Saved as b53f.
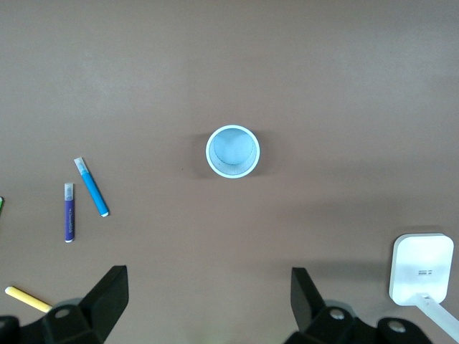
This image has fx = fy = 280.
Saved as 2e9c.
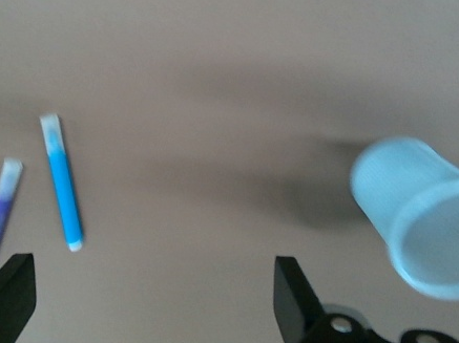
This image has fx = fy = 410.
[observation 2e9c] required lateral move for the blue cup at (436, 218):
Right
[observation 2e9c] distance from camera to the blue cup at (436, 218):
14 in
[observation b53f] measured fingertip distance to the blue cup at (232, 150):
16 in
